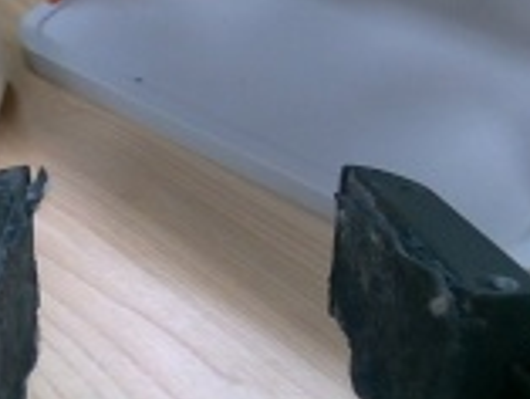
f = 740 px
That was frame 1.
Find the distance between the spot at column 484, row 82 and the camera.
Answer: approximately 295 mm
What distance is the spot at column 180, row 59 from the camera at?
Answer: approximately 311 mm
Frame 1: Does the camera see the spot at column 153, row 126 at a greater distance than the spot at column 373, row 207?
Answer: yes
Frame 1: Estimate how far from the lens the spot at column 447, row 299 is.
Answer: approximately 78 mm
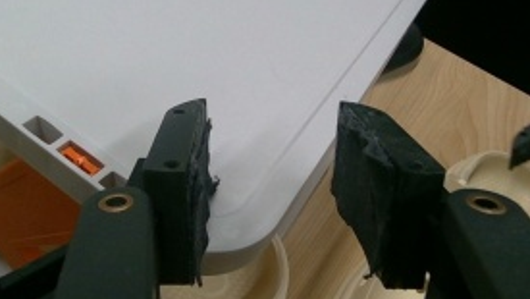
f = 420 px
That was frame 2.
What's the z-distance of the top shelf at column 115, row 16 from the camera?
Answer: approximately 142 mm
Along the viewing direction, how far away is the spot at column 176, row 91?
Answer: approximately 126 mm
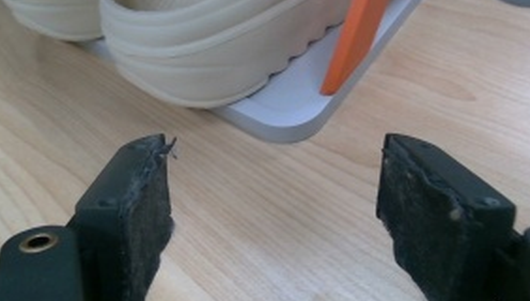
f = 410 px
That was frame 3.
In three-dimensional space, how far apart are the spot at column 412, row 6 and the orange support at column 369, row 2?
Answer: approximately 79 mm
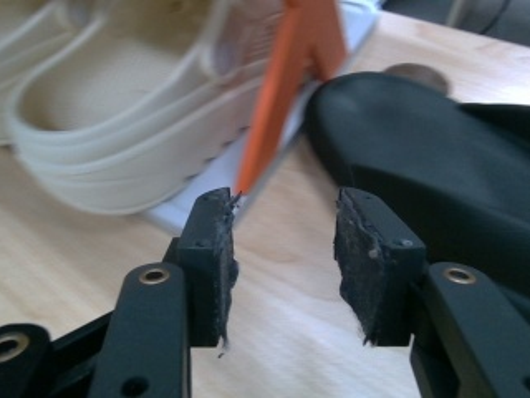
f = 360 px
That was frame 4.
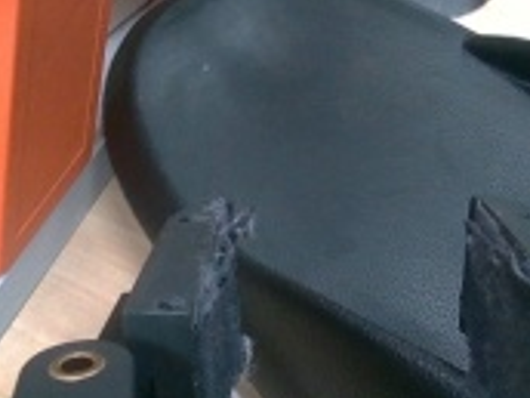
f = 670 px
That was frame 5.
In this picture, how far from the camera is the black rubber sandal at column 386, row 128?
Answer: approximately 164 mm
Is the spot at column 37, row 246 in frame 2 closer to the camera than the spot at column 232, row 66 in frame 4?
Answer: yes
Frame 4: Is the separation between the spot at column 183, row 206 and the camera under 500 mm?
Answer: yes
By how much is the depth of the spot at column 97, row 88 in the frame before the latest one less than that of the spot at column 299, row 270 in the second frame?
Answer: 95 mm
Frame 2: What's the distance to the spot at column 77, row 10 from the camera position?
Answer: approximately 139 mm
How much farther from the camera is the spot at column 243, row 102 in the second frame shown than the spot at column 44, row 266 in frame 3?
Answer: 70 mm
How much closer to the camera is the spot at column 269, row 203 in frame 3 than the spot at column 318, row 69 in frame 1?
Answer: 122 mm
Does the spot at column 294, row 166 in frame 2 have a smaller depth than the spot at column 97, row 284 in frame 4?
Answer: yes
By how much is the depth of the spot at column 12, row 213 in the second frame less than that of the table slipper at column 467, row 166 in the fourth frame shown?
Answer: 36 mm
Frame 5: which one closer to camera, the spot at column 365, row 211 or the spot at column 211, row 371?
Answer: the spot at column 211, row 371
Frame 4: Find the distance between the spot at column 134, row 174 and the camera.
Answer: approximately 167 mm
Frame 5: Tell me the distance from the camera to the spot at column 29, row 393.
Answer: approximately 64 mm
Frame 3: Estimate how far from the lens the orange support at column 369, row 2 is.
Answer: approximately 182 mm
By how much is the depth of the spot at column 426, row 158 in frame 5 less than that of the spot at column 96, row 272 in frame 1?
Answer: 97 mm
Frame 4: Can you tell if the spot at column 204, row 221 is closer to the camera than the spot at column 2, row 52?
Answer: yes
